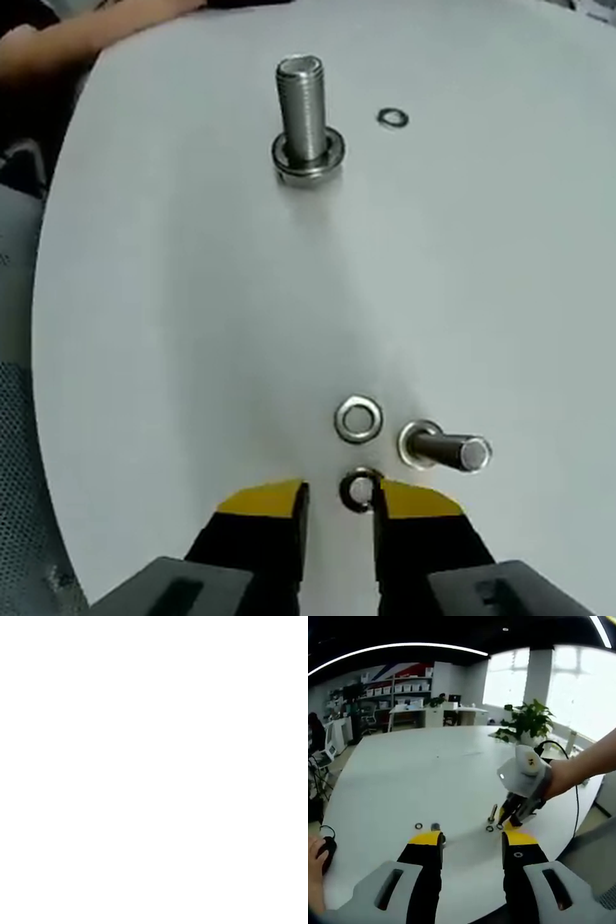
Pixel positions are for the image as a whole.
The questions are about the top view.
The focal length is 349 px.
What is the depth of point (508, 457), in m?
0.13
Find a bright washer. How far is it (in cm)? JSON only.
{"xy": [356, 418], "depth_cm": 13.7}
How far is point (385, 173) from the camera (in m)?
0.17
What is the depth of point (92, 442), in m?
0.14
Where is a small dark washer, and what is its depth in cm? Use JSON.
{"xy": [358, 492], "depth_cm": 12.9}
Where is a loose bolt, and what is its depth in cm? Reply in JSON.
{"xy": [442, 448], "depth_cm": 9.0}
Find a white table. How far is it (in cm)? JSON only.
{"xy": [565, 265], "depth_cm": 15.3}
